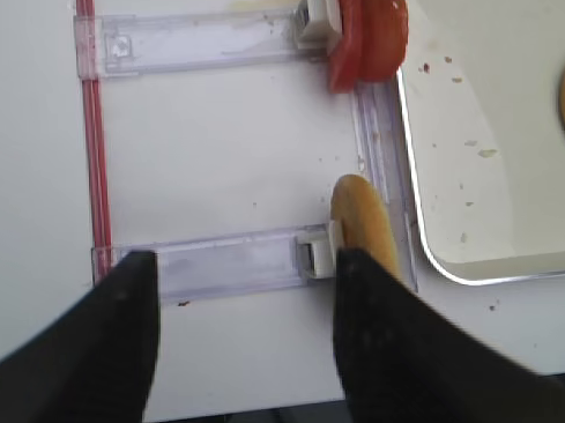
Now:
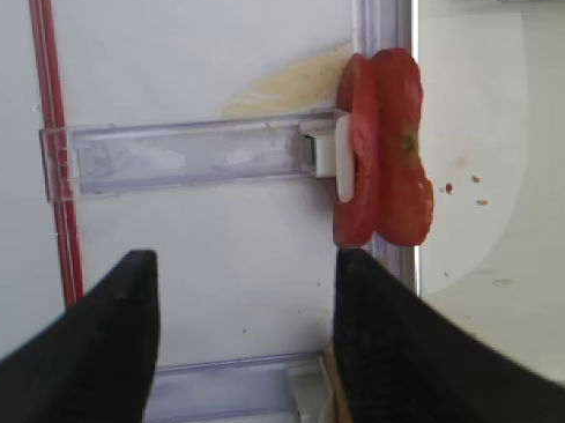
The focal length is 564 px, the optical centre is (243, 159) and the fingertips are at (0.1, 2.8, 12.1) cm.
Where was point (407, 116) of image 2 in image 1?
out of view
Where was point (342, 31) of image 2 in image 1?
out of view
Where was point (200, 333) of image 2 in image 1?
[212, 207]
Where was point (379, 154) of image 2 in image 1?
out of view
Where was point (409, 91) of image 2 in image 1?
out of view
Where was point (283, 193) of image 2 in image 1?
[284, 76]
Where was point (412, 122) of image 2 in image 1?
out of view
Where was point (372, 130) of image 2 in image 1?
out of view
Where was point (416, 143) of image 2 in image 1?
out of view
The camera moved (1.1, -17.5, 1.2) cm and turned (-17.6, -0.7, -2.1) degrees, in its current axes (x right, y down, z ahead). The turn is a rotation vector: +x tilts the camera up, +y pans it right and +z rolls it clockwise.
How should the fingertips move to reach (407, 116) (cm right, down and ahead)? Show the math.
Match in image 1: out of view, so can't triangulate
Depth by eye ≈ 24.8 cm
Right of the camera = (x - centre x) × depth / focal length = (407 - 243) × 24.8 / 564 = 7.2 cm
Down from the camera = (y - centre y) × depth / focal length = (116 - 159) × 24.8 / 564 = -1.9 cm
Offset = (right, down, depth) - fingertips = (7.2, -1.9, 24.8) - (0.1, 2.8, 12.1) = (7.1, -4.7, 12.7) cm
If I closed now, would that point be between the fingertips? no
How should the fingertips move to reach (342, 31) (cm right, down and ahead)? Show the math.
Match in image 1: out of view, so can't triangulate
Depth by eye ≈ 29.7 cm
Right of the camera = (x - centre x) × depth / focal length = (342 - 243) × 29.7 / 564 = 5.2 cm
Down from the camera = (y - centre y) × depth / focal length = (31 - 159) × 29.7 / 564 = -6.7 cm
Offset = (right, down, depth) - fingertips = (5.2, -6.7, 29.7) - (0.1, 2.8, 12.1) = (5.1, -9.5, 17.6) cm
If I closed now, would that point be between the fingertips? no
